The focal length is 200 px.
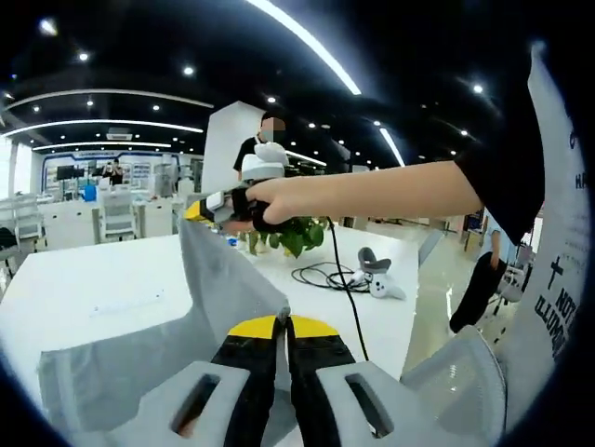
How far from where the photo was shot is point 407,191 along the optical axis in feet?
0.681

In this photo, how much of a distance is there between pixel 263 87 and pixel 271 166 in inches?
137.05

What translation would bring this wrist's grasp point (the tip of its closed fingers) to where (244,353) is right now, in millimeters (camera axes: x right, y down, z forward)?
(-17, 3, -54)

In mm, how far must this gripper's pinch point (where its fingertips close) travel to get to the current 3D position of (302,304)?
456

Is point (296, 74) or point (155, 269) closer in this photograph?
point (155, 269)

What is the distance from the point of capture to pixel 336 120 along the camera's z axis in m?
3.893

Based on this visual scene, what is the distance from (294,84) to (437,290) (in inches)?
155.24

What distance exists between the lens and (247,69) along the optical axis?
89.89 inches

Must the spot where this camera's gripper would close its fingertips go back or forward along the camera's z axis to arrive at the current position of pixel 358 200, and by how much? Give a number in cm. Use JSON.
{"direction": "forward", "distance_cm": 10.4}

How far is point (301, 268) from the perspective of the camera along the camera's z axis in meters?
0.799

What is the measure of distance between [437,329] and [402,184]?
209.1cm

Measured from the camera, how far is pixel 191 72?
2.112 metres

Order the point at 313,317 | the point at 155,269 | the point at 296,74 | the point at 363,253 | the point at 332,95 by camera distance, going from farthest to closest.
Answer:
1. the point at 332,95
2. the point at 296,74
3. the point at 363,253
4. the point at 155,269
5. the point at 313,317

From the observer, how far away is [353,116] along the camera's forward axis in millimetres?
3630

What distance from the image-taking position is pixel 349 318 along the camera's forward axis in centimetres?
48.1

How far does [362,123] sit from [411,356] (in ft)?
14.389

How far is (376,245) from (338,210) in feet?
3.989

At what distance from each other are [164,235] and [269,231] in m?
2.736

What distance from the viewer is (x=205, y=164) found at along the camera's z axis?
3.559 meters

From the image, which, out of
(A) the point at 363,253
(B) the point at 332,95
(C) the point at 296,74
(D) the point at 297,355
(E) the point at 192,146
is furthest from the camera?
(E) the point at 192,146

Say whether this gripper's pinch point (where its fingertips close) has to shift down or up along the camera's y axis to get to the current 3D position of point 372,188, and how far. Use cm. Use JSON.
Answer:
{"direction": "up", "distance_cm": 9.6}

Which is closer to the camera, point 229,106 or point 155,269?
point 155,269

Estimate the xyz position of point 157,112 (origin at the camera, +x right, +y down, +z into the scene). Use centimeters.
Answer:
(-314.9, -269.3, 326.0)

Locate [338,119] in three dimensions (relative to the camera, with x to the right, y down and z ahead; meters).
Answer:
(1.055, -2.372, 3.835)

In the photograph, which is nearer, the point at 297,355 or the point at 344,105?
the point at 297,355

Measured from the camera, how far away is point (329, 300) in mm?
577

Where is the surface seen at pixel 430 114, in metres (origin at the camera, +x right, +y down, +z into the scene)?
(2.812, -2.265, 2.734)
